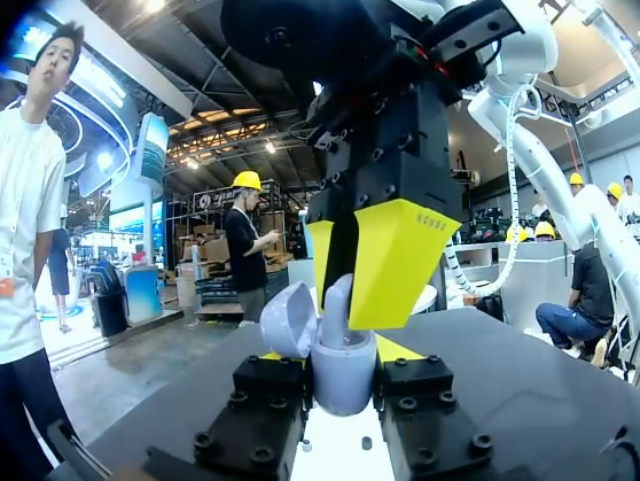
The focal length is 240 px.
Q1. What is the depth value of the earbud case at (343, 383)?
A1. 0.07m

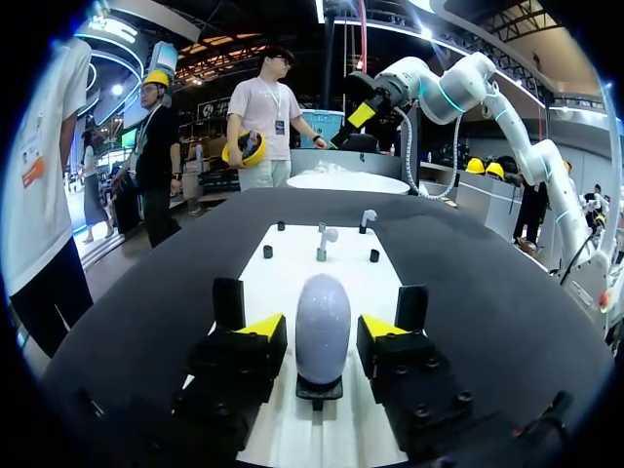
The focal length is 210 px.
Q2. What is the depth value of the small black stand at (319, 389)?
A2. 0.07m

